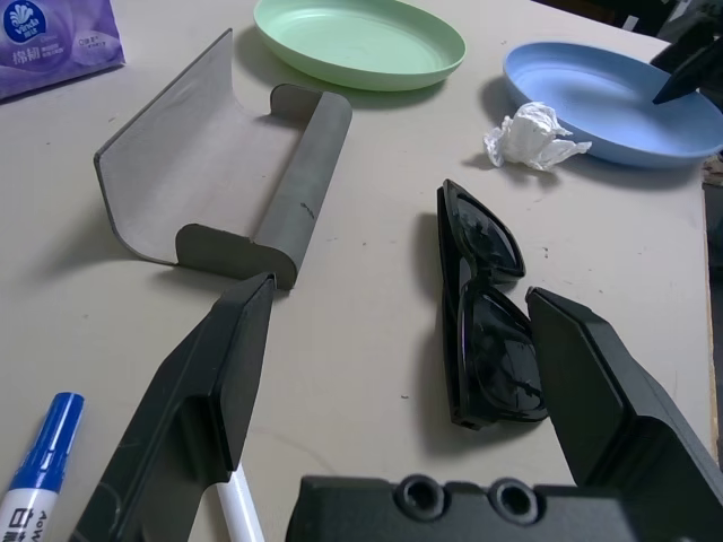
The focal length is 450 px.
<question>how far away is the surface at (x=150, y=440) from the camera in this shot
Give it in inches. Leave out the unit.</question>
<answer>2.7</answer>
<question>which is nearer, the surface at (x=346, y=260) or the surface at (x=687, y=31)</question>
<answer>surface at (x=346, y=260)</answer>
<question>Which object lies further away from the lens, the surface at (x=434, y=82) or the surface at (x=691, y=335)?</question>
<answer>surface at (x=434, y=82)</answer>
